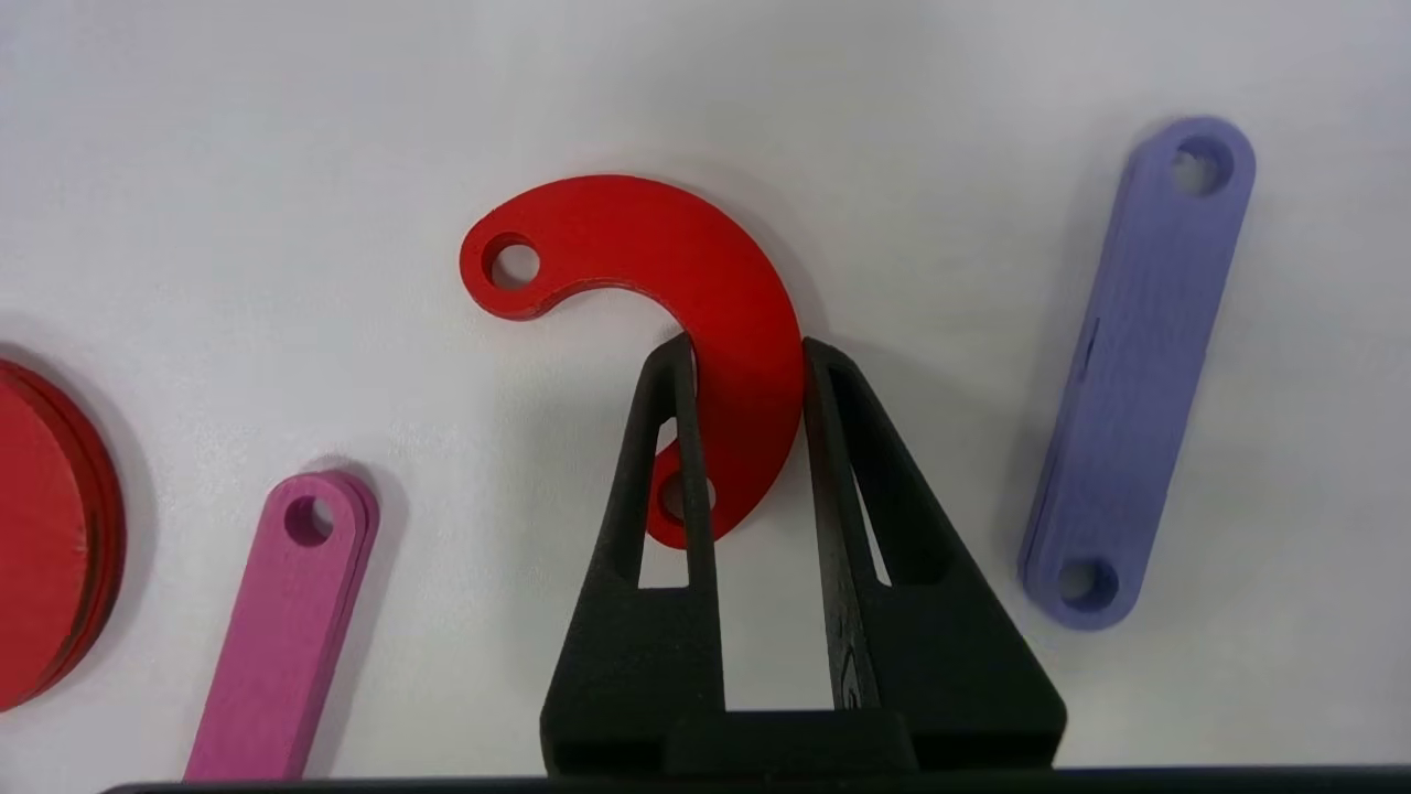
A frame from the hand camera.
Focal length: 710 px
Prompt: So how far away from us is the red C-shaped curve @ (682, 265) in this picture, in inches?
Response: The red C-shaped curve @ (682, 265) sits about 4.6 in away.

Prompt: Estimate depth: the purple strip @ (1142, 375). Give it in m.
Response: Looks like 0.119 m.

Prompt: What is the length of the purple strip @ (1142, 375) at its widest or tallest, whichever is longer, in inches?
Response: Around 3.5 in, longest side.

